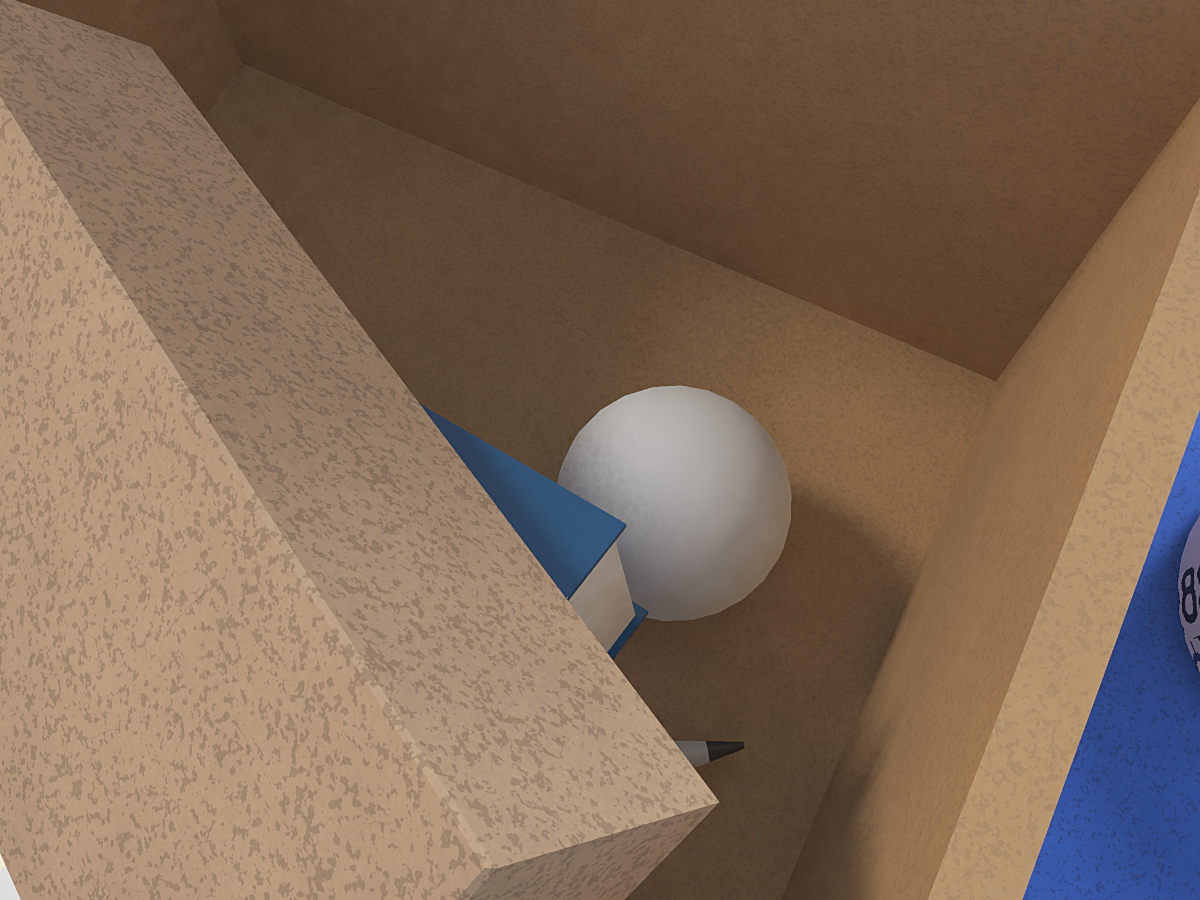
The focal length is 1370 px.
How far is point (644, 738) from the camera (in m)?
0.19
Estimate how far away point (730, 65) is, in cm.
29.9
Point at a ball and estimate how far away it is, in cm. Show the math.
Pixel: (684, 497)
Edge pixels: (623, 396), (749, 592)
Apparent size = √((749 − 623)² + (592 − 396)²) = 233 px
True size ≈ 5.4 cm
Depth = focal length × true size ÷ apparent size = 1370 × 5.4 ÷ 233 = 31.8 cm
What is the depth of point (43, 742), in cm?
20.1
